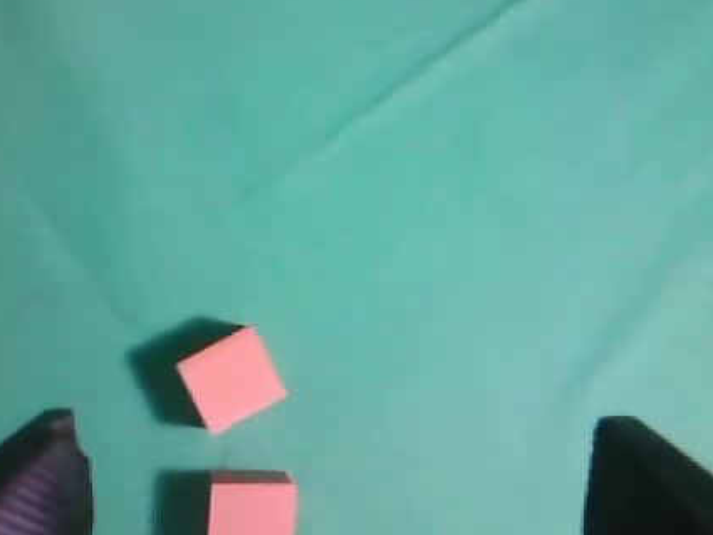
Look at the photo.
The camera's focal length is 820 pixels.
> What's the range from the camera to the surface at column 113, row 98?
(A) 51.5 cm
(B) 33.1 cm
(B) 33.1 cm
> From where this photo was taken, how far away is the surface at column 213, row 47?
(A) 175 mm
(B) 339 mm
(B) 339 mm
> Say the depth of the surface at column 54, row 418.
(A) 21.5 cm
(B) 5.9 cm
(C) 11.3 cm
(C) 11.3 cm
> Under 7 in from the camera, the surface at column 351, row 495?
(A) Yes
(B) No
(B) No
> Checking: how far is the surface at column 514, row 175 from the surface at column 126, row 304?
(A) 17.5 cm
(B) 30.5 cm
(A) 17.5 cm
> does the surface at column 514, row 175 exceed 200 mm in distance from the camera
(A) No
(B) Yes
(B) Yes
